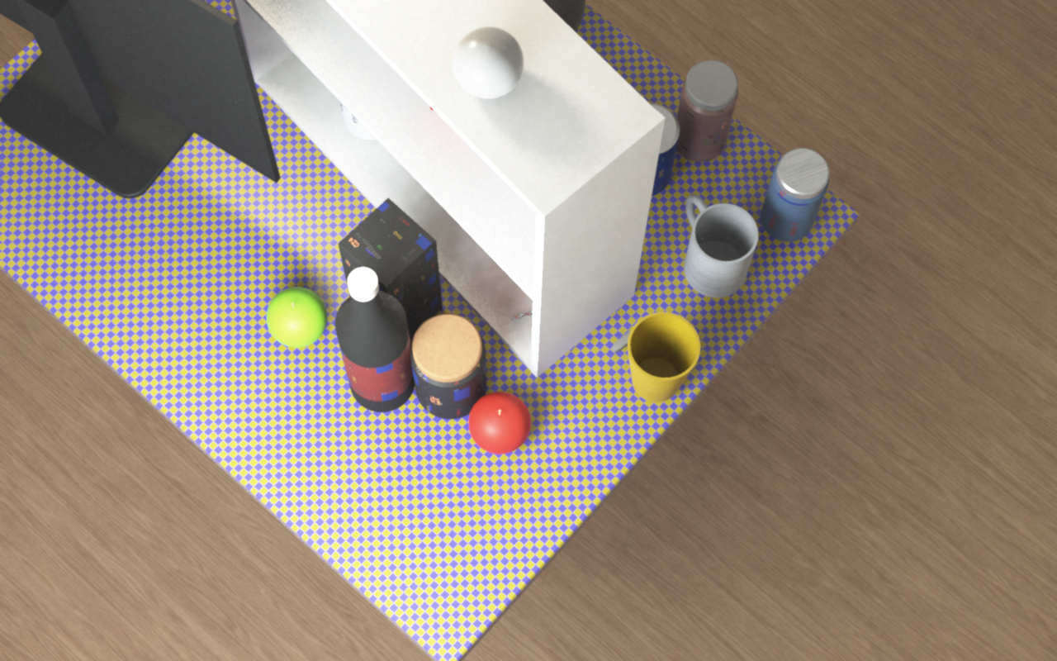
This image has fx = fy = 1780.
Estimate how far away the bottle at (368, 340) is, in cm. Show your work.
Real size ≈ 7.3 cm
Edge pixels: (339, 345), (408, 334)
Size in the image = √((408 - 339)² + (345 - 334)²) = 70 px
Distance = focal length · real size / size in the image = 1780 · 7.3 / 70 = 185.6 cm
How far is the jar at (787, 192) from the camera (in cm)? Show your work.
Real size ≈ 6.2 cm
Edge pixels: (769, 186), (821, 203)
Size in the image = √((821 - 769)² + (203 - 186)²) = 55 px
Distance = focal length · real size / size in the image = 1780 · 6.2 / 55 = 200.7 cm
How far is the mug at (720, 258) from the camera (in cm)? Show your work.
Real size ≈ 11.3 cm
Edge pixels: (719, 297), (722, 203)
Size in the image = √((722 - 719)² + (297 - 203)²) = 94 px
Distance = focal length · real size / size in the image = 1780 · 11.3 / 94 = 214.0 cm
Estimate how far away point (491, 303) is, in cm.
208.4
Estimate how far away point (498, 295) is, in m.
2.09
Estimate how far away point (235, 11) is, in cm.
204.6
